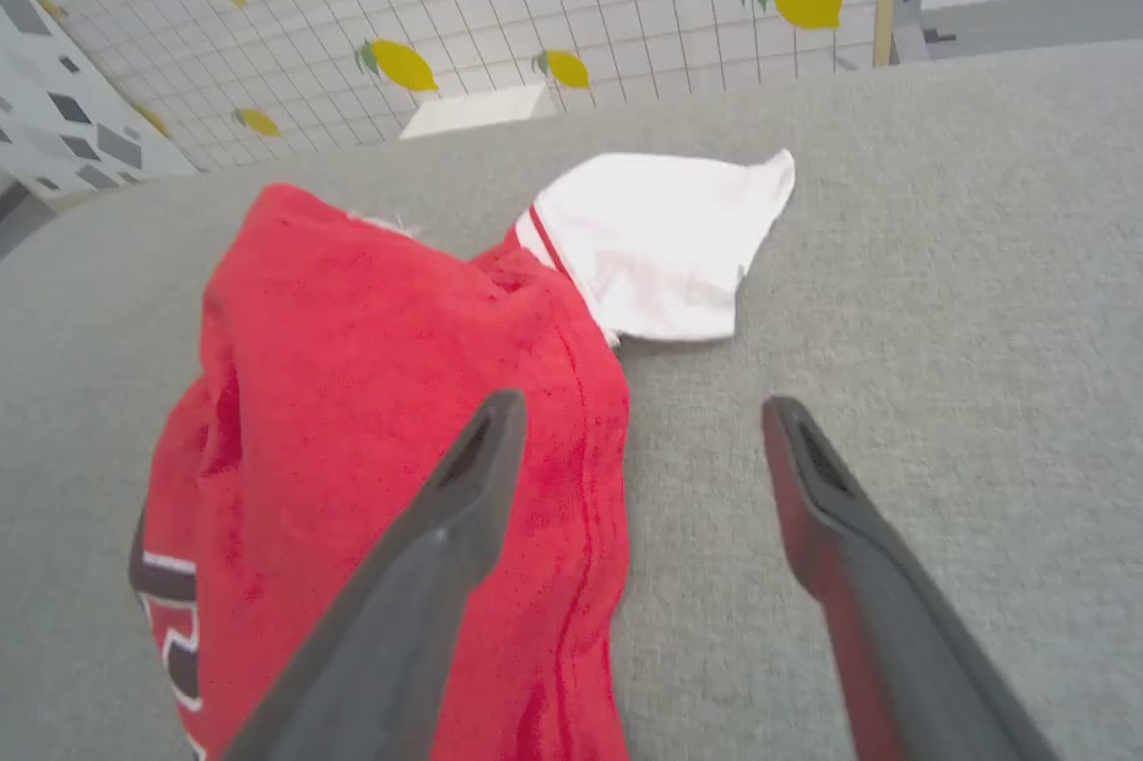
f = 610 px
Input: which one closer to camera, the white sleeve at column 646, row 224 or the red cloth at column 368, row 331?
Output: red cloth
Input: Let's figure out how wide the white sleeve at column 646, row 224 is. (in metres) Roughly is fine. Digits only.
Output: 0.10
